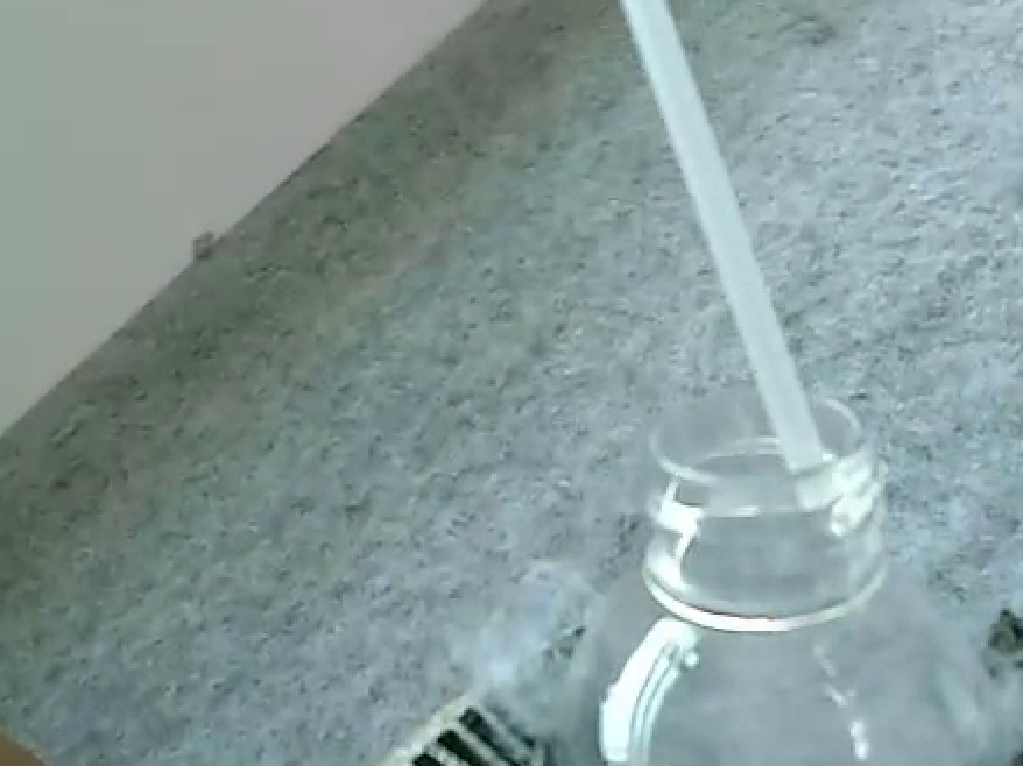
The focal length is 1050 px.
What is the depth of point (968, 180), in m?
0.312
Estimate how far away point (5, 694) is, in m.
0.321
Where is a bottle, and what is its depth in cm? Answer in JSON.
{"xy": [774, 753], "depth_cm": 10.0}
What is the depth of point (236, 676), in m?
0.290
